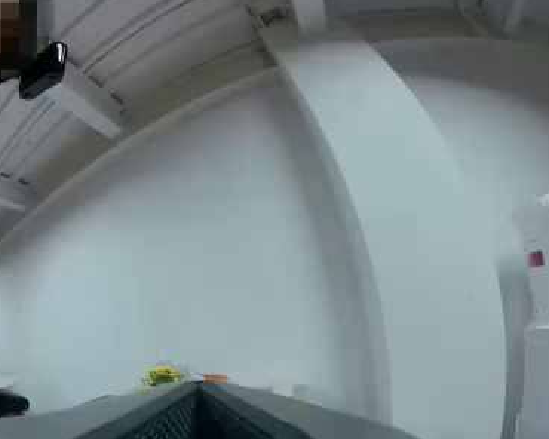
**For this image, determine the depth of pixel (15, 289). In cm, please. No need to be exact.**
136 cm.

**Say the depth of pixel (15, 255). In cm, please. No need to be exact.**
152 cm.

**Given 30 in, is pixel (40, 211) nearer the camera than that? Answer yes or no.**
No.

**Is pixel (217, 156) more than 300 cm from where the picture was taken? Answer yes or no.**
No.

